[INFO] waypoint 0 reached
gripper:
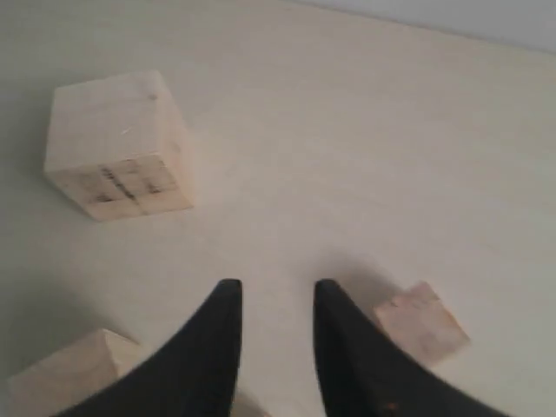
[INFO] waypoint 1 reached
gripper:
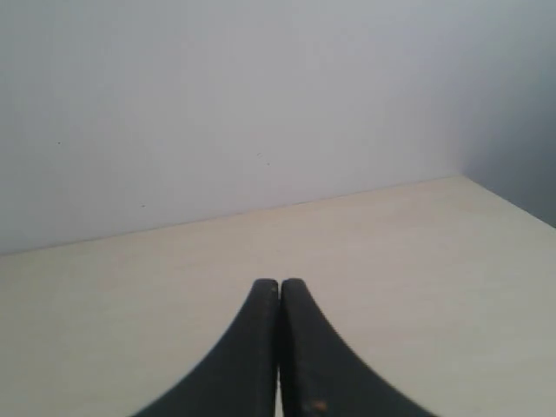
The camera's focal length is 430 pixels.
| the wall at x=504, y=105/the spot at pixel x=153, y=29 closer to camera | spot at pixel x=153, y=29 |
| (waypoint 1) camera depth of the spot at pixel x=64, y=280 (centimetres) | 58.2 |
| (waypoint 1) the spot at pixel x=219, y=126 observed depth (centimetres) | 64.5 |
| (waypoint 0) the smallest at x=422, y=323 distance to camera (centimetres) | 24.7 |
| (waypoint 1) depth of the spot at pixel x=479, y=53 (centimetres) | 65.9 |
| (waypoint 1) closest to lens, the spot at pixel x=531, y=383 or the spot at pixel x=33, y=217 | spot at pixel x=531, y=383 |
